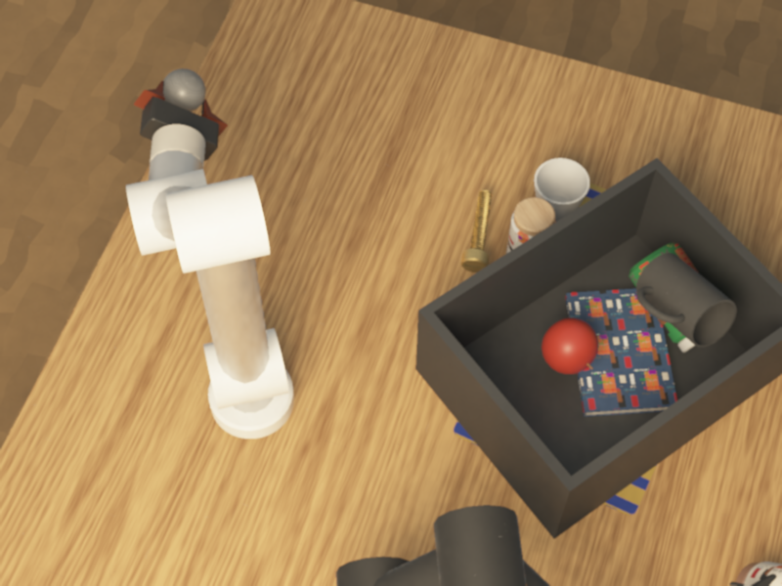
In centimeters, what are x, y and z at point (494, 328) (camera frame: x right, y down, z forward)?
(14.3, 5.0, 191.9)

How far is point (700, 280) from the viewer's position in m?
1.76

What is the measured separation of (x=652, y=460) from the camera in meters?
1.78

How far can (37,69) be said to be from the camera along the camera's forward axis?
321.8cm

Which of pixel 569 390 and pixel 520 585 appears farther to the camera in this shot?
pixel 569 390

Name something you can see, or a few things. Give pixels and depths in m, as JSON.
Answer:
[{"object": "ball", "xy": [185, 89], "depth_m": 1.745}, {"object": "cup", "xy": [561, 185], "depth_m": 2.008}]

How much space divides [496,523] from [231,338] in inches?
16.19

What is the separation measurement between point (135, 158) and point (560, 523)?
168.8 centimetres

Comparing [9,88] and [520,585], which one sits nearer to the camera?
[520,585]

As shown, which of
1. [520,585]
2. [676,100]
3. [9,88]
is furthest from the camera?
[9,88]

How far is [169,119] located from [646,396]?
727 mm

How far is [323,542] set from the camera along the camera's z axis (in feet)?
5.81

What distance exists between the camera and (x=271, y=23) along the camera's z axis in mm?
2190

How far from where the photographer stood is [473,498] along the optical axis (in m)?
1.80

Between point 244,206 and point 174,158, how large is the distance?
0.28 m

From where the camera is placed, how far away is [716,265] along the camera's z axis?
1.85 meters

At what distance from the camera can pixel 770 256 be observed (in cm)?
198.5

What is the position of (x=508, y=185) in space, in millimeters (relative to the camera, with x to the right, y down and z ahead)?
(174, -160, 2042)
